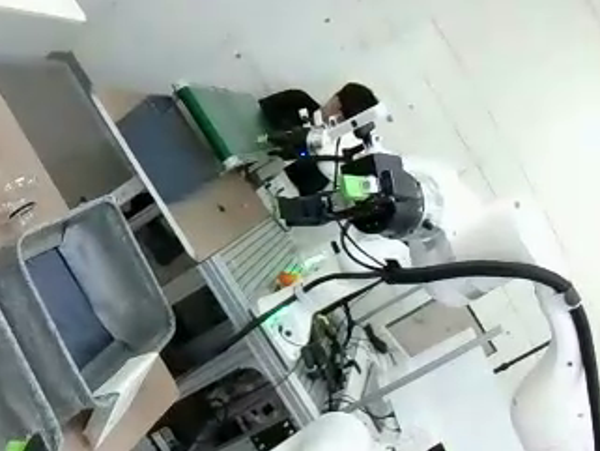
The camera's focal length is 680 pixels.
1. Find the distance between the spot at x=30, y=68 and the camera. (in centimeters)
319 cm.
2. For my depth test, please say which of the spot at x=296, y=32 and the spot at x=309, y=294 is the farther object.
The spot at x=296, y=32 sits farther back.
3. 200 cm: is the spot at x=206, y=397 farther than that from the camera?
yes
4. Along the viewing direction, how far away is the spot at x=514, y=320 in centimeters?
Around 343 cm.
5. Roughly how far is the spot at x=206, y=397 from the spot at x=296, y=32 in the actual scene in centimeters?
They're about 189 cm apart.
